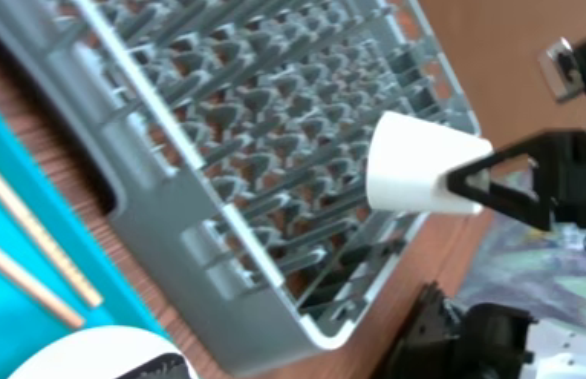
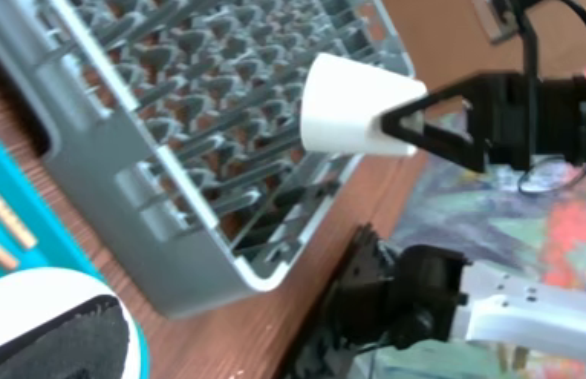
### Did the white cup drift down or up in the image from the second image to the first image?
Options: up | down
down

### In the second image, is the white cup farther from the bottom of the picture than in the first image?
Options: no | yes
yes

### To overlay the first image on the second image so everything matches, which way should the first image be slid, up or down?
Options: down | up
up

